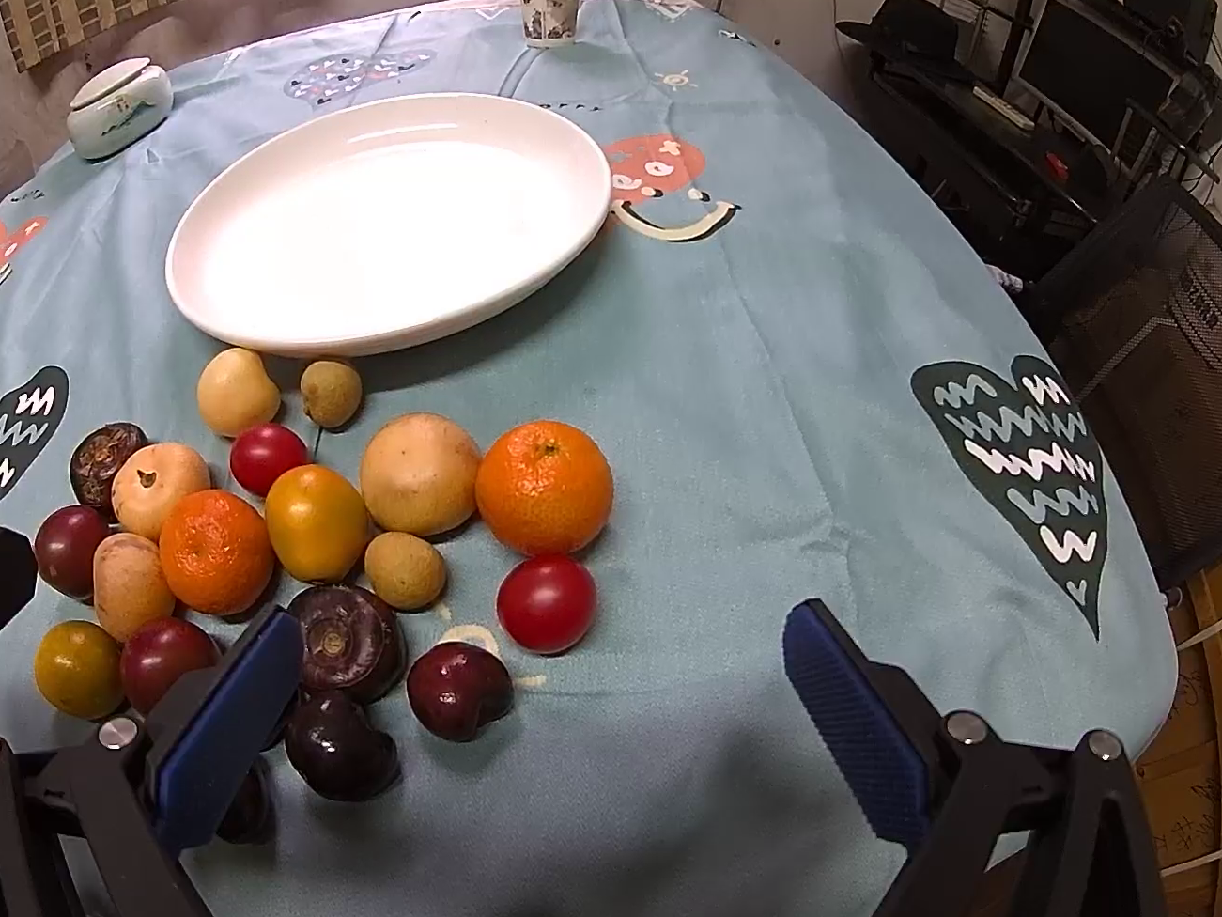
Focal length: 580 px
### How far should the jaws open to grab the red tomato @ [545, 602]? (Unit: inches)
About 1.3 inches.

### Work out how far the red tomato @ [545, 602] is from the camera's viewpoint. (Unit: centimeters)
Depth: 17.2 centimeters.

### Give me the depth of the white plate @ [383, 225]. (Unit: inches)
It's roughly 12.2 inches from the lens.

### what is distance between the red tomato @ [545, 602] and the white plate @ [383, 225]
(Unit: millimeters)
About 242 millimeters.

